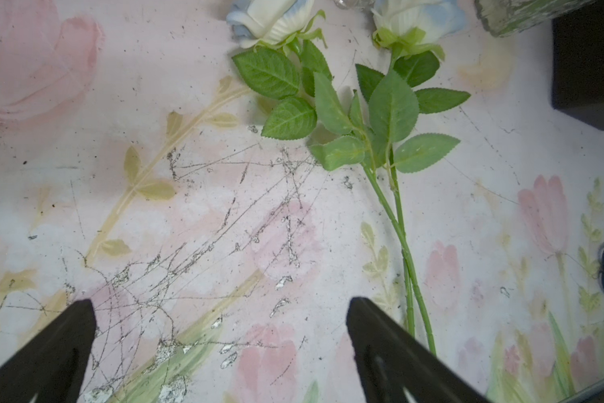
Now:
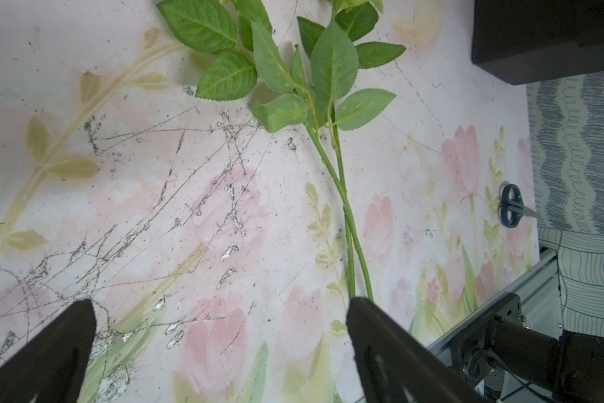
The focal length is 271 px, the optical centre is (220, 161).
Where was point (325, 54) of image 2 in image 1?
[383, 99]
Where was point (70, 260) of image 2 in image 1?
[146, 269]
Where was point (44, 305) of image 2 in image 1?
[123, 306]
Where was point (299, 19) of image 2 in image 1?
[358, 66]
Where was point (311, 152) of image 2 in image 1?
[367, 191]
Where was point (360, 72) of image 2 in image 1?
[420, 116]
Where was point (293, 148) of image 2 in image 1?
[349, 186]
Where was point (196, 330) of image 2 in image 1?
[249, 355]
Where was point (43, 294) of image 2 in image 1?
[123, 296]
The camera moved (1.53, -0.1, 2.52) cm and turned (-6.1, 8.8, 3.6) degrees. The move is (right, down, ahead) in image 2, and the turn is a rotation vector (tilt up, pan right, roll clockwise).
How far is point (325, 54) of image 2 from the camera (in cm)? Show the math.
Match in image 1: (383, 99)
Lens distortion: small, but non-square pixels can throw off triangulation
Depth by eye ≈ 24.2 cm
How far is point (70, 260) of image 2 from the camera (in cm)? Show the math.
Match in image 1: (146, 269)
Lens distortion: small, but non-square pixels can throw off triangulation
Depth by eye ≈ 17.9 cm
